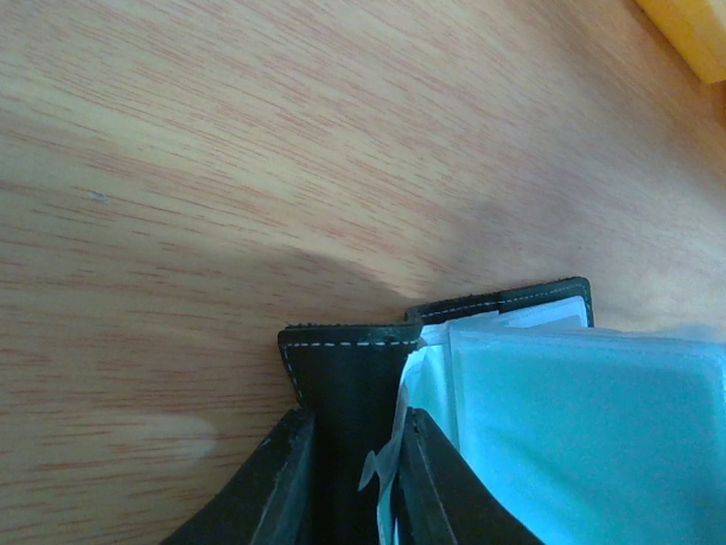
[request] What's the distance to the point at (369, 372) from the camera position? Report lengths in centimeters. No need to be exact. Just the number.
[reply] 9
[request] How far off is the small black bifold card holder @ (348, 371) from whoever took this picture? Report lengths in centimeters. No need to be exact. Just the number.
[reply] 9
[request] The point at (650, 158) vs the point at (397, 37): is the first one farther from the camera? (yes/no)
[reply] Yes
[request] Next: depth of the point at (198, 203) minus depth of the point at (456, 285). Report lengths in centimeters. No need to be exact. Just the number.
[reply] -5
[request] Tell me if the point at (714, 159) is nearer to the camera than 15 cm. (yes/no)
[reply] No
